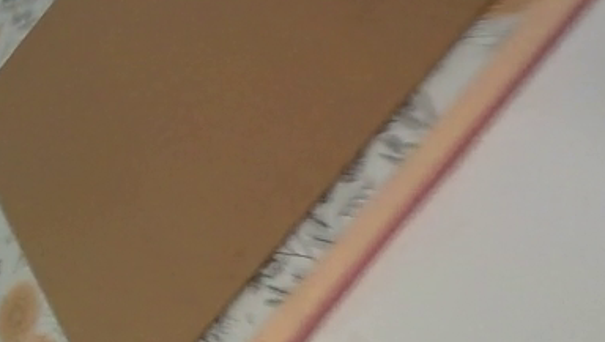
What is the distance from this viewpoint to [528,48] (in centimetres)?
28.4

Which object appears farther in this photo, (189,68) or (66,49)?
(66,49)

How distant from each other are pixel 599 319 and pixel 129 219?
0.829 ft

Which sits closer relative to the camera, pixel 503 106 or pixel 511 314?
pixel 511 314

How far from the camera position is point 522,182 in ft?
0.910

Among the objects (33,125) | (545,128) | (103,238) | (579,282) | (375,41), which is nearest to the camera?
(579,282)

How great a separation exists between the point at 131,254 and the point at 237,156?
0.081m

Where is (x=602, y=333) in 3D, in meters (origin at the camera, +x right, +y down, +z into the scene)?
(0.110, 0.059, 0.241)

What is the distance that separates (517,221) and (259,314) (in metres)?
0.129

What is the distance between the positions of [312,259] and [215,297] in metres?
0.056

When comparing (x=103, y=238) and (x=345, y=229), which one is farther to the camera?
(x=103, y=238)

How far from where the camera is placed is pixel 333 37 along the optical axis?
356 mm

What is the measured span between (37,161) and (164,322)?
0.558 ft

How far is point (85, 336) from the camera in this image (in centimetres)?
37.5

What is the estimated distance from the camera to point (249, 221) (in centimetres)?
34.2

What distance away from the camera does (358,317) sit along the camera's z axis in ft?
0.967

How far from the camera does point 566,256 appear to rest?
0.257m

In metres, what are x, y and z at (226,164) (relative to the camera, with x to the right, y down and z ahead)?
(-0.040, -0.003, 0.364)

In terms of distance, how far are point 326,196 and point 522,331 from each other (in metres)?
0.113

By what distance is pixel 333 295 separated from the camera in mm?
289

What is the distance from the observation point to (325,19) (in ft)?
1.192

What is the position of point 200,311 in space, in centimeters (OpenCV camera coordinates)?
(-5.0, 7.0, 33.9)

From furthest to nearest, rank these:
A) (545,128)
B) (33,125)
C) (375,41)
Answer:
1. (33,125)
2. (375,41)
3. (545,128)
